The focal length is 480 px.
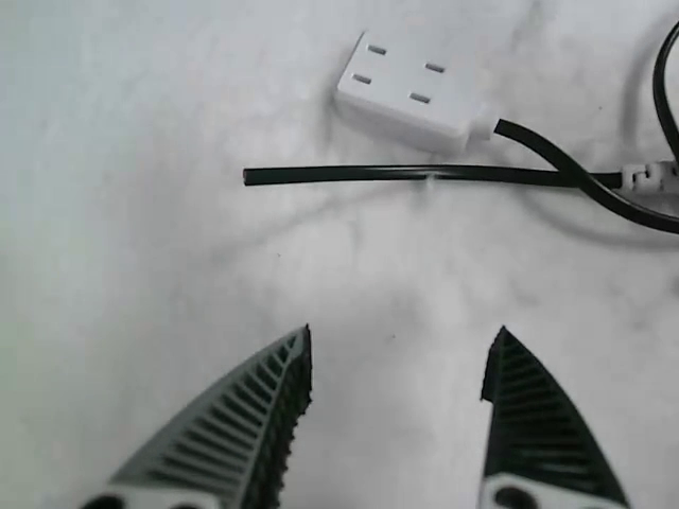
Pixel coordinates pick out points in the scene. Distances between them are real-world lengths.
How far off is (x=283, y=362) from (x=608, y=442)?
0.10 meters

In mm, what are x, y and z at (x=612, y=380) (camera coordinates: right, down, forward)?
(81, 37, 143)

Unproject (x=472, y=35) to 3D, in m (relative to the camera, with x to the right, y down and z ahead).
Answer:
(0.049, -0.081, 0.178)

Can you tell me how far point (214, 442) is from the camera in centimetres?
8.7

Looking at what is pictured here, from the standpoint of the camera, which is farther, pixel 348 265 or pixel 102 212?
pixel 102 212

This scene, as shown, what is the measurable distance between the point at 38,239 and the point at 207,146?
0.257 feet

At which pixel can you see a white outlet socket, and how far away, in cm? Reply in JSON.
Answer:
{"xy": [408, 91], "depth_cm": 15.7}

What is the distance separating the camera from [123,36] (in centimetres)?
21.0

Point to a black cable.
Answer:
(425,173)

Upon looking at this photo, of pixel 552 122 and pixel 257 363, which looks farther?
pixel 552 122

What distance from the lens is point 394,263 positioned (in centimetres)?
16.4

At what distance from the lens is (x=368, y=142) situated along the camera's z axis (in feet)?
0.58

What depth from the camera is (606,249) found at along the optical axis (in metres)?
0.15

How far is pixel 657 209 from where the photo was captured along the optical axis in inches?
5.96

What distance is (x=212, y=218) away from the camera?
181mm

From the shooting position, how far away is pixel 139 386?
17.2 cm

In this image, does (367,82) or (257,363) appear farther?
(367,82)

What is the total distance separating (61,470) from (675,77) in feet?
0.83

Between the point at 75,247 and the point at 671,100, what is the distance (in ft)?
0.73
